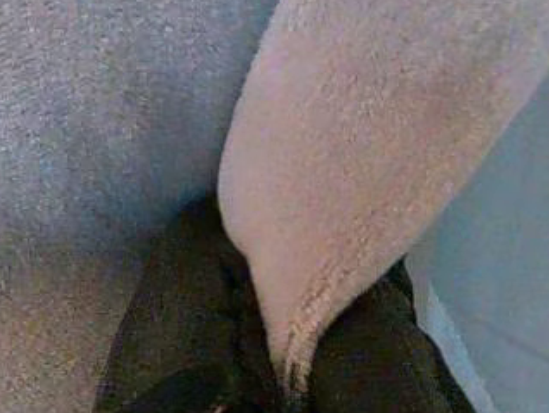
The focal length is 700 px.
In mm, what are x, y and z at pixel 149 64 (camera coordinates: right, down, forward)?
(-15, -17, 81)

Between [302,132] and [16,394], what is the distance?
0.160 ft

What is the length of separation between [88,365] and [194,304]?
0.026 metres

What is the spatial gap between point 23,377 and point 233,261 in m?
0.033

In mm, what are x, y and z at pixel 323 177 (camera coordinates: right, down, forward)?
(5, -3, 68)

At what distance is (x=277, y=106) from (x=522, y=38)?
0.94 inches

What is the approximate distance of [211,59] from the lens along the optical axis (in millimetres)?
81

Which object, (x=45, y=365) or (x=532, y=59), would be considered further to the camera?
(x=45, y=365)

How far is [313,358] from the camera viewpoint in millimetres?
67

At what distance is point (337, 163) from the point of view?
0.221ft

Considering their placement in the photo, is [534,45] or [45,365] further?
[45,365]

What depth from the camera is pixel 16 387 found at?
8.4 centimetres

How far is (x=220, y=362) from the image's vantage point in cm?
6.3

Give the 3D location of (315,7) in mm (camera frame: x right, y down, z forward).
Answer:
(4, -20, 70)

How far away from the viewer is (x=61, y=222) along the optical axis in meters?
0.084

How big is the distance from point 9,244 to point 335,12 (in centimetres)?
4.7

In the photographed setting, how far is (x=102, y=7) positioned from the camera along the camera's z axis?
7.8cm

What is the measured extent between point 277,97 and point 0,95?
0.033m

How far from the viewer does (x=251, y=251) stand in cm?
7.3

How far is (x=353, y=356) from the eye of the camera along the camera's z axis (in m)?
0.066
